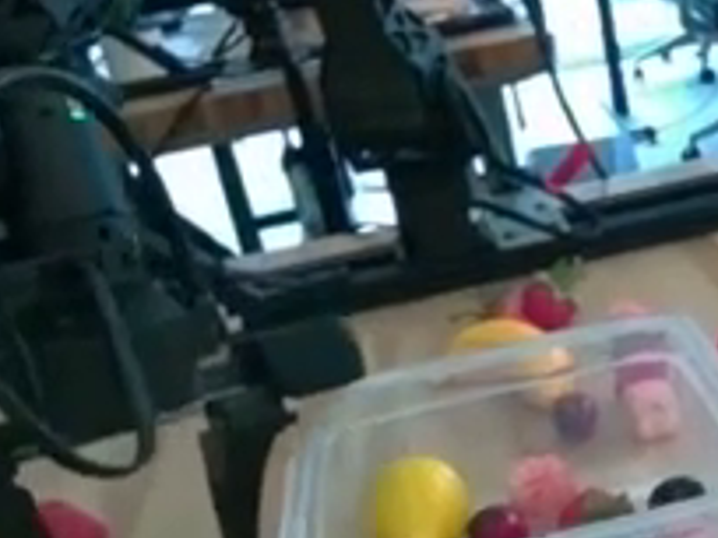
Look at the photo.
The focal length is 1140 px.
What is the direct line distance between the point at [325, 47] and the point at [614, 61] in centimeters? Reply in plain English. ~301.2 cm
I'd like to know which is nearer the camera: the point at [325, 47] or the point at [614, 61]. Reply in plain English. Going with the point at [325, 47].
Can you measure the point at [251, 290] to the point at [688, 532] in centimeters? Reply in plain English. It comes to 50.4 cm.
